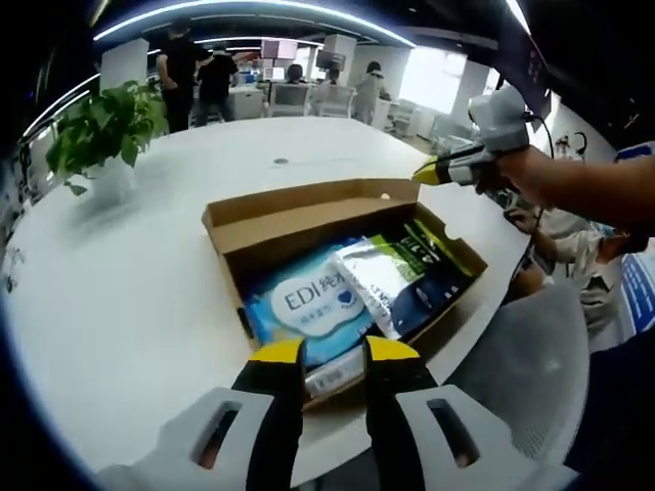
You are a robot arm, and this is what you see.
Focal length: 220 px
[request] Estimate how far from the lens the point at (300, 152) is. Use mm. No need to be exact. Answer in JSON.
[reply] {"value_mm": 620}
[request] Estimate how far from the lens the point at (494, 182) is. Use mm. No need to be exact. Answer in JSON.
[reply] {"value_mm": 231}
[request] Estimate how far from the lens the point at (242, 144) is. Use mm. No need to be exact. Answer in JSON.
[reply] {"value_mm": 623}
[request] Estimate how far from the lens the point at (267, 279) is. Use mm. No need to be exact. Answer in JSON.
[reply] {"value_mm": 234}
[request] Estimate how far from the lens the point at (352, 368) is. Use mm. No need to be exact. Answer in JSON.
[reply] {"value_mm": 187}
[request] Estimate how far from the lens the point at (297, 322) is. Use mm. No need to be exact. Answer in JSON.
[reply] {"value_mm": 211}
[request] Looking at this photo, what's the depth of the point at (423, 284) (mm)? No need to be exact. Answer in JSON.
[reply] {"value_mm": 228}
